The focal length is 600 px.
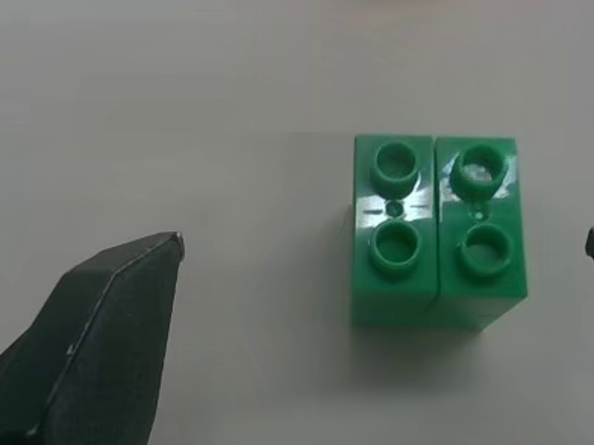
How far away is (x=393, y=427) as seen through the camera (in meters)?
0.119

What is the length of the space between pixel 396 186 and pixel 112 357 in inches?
2.28

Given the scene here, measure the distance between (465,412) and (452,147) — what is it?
5.2 centimetres

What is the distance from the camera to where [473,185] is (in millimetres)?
106

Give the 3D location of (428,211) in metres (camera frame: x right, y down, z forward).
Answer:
(0.024, -0.002, 0.110)

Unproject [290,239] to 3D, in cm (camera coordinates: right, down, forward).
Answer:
(-0.1, 0.4, 13.6)

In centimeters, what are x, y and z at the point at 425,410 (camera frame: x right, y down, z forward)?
(2.6, 3.8, 11.9)

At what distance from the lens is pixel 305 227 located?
13.6cm

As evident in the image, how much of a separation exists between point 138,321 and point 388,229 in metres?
0.047

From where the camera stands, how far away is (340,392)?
124mm

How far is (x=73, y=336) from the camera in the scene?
6.5 centimetres

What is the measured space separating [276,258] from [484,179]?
4.8cm

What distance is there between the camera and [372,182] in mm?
112

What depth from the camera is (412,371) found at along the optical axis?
123 mm

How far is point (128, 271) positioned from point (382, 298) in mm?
50

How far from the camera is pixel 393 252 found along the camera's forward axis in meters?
0.108

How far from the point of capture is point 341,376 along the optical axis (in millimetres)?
125
